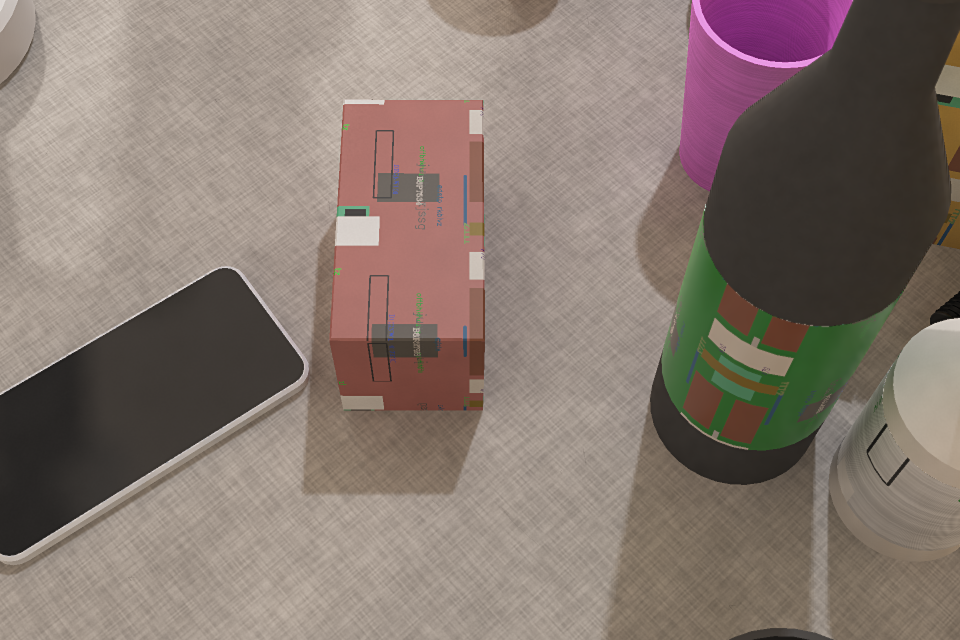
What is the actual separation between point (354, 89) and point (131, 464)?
23.2 centimetres

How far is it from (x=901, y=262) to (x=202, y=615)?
1.043ft

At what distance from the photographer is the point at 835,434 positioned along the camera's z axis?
582mm

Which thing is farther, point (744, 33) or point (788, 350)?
point (744, 33)

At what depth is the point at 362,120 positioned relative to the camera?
1.890 feet

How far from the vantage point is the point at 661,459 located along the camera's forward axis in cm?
57.5

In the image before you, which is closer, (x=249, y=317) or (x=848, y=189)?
(x=848, y=189)

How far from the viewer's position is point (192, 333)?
0.594m

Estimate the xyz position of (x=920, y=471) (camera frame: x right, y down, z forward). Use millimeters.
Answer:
(167, 57, 485)

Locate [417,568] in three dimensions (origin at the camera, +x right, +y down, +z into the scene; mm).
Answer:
(-27, 107, 550)

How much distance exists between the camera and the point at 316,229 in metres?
0.632

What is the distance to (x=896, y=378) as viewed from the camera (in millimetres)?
486

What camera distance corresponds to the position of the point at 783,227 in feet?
1.327

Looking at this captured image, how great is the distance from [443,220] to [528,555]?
0.149 metres

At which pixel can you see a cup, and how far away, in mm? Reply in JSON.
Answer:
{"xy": [739, 74], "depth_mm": 551}

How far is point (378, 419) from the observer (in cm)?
58.3

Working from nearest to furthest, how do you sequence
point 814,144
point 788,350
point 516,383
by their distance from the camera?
point 814,144 → point 788,350 → point 516,383

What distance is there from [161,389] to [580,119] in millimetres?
254
